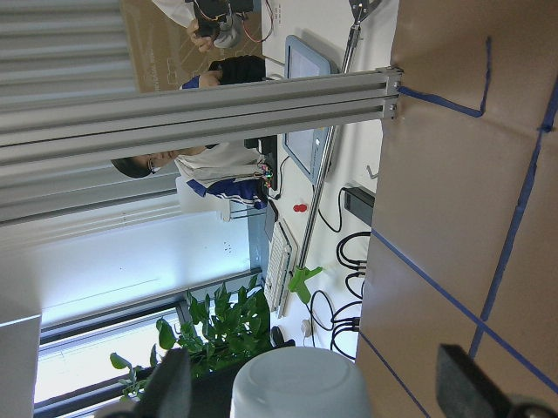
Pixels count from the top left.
the point at [534, 159] depth value: 40 cm
the point at [495, 224] depth value: 46 cm
measured depth of the point at [391, 138]: 59 cm
